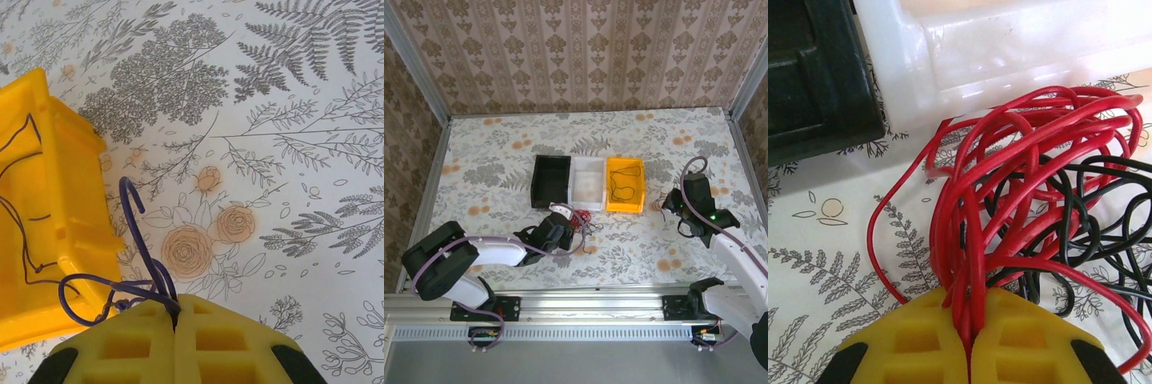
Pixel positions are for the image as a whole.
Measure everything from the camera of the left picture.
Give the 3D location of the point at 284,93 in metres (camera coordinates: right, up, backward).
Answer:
(0.068, 0.072, -0.235)

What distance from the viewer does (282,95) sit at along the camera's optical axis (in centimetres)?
23.5

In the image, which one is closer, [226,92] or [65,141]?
[65,141]

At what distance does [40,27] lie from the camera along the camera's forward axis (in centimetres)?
33.7

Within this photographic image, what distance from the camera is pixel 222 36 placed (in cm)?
26.2

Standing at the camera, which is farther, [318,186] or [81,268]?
[318,186]

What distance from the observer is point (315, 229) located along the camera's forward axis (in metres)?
0.207

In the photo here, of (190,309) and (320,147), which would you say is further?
(320,147)

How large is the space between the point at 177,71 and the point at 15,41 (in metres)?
0.220

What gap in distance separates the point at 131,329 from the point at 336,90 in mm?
217

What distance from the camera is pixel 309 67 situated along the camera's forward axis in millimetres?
233

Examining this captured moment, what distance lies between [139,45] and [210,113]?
0.105 m

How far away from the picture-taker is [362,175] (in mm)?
206

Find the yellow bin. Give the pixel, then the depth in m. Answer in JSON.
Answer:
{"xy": [75, 208], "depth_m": 0.196}

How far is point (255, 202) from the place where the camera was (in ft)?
0.730

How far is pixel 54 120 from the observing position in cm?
20.3

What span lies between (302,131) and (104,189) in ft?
0.530

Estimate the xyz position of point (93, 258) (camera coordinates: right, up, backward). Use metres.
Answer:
(-0.064, -0.043, -0.198)
